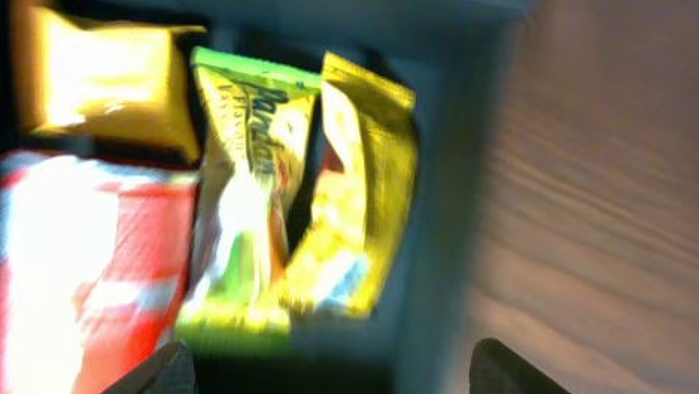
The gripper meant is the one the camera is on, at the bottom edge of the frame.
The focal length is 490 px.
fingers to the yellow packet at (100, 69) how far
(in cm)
15.4 cm.
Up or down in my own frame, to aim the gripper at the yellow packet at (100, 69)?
Up.
